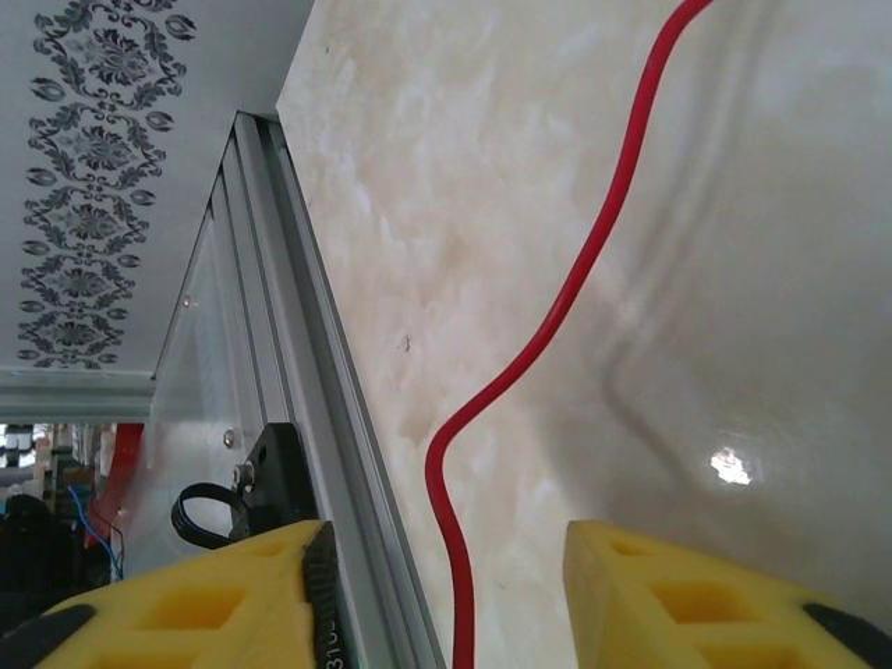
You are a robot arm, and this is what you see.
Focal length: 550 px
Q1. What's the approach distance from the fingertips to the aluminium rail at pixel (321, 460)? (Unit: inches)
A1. 4.0 in.

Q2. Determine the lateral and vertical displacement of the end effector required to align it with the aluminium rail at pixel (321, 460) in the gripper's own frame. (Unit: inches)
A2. Left: 1.9 in, down: 2.4 in.

